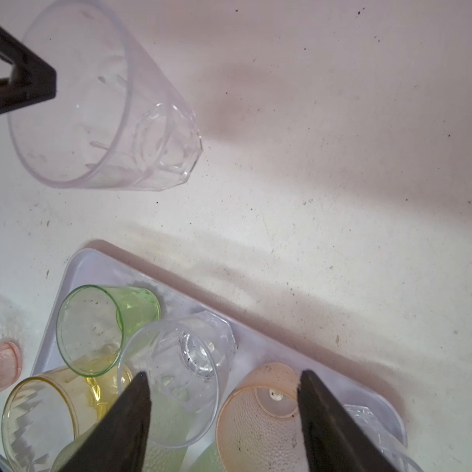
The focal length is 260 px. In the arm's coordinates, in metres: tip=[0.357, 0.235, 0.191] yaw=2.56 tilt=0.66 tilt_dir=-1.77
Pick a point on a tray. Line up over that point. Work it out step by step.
Tray: pixel (269, 341)
Spot straight below the gripper: (273, 316)
Gap right in the picture ≈ -0.004 m
Gap up in the picture ≈ -0.022 m
Picture right, in the arm's axes = (cos(yaw), sin(yaw)) = (cos(2.56), sin(2.56)) = (-0.836, 0.549)
Picture up, in the arm's axes = (-sin(yaw), cos(yaw)) = (-0.549, -0.836)
Move = gap right · picture right + gap up · picture up = -0.004 · (-0.836, 0.549) + (-0.022) · (-0.549, -0.836) = (0.015, 0.016) m
Target = tip + move = (0.357, 0.235) + (0.015, 0.016) = (0.372, 0.251) m
Length of the move = √(0.015² + 0.016²) = 0.022 m
Already lined up (within 0.02 m)? 0.022 ≥ 0.02, so no
